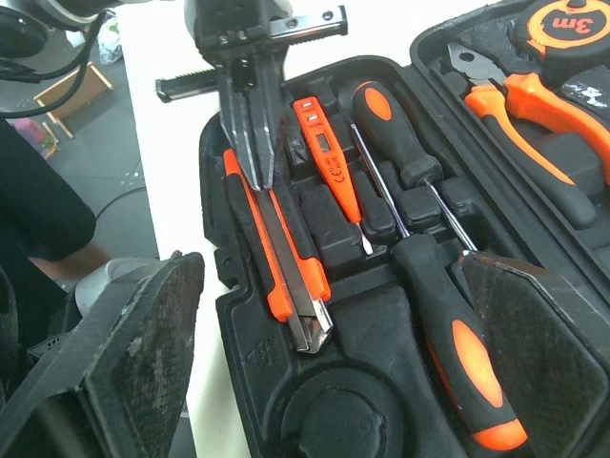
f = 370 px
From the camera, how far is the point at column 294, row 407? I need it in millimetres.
161 mm
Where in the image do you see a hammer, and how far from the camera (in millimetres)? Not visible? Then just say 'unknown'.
unknown
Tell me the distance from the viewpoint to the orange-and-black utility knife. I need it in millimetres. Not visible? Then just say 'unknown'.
187 mm
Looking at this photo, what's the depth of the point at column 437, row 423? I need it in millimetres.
147 mm
